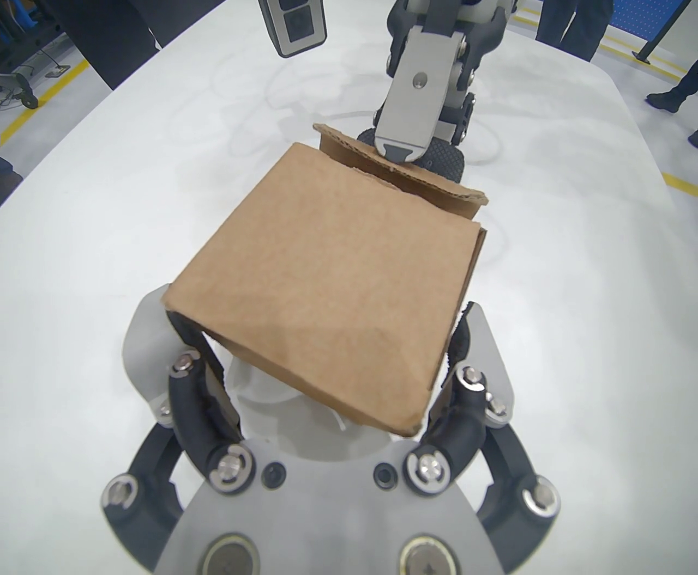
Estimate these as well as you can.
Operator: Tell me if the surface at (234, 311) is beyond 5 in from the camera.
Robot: Nope.
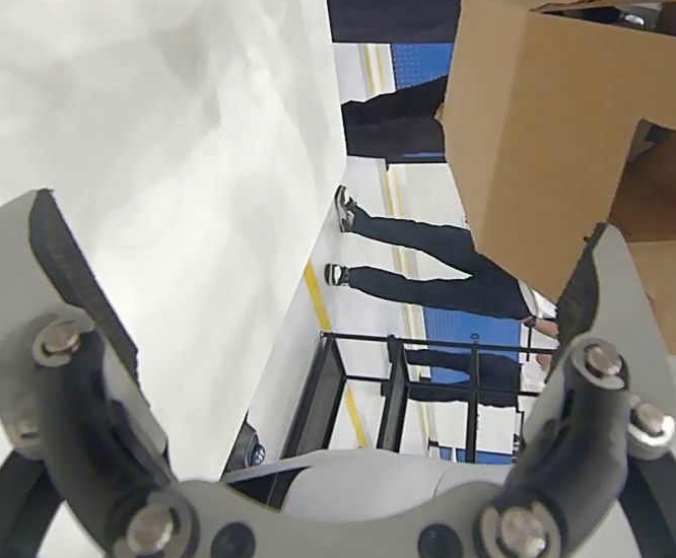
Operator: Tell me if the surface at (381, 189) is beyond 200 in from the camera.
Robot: Nope.
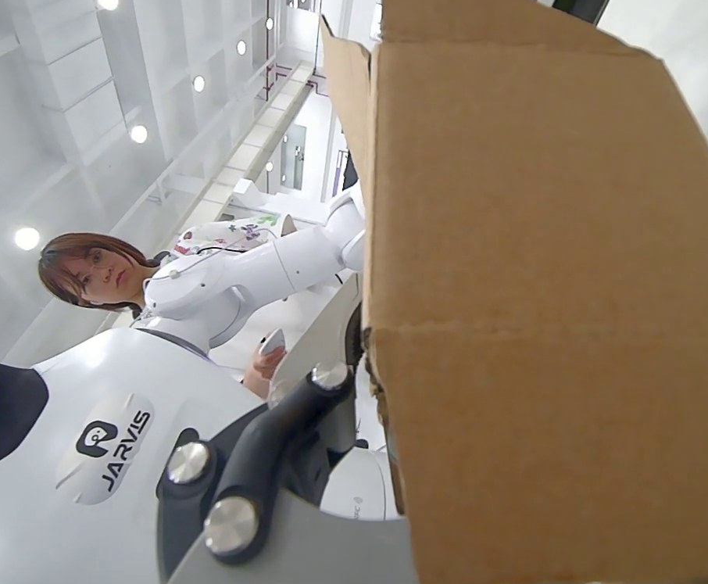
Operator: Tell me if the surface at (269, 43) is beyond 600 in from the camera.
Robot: Nope.
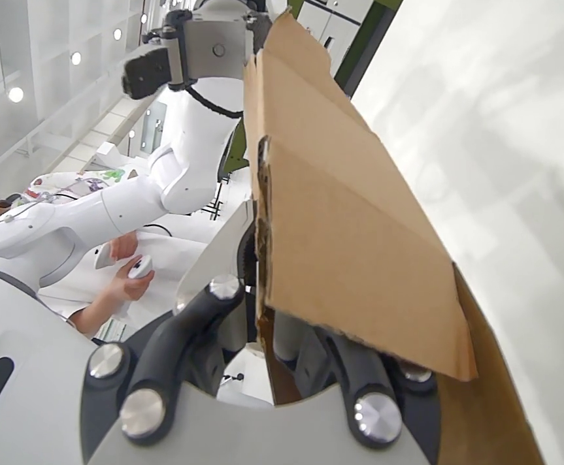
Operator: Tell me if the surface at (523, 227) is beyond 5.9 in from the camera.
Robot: Yep.
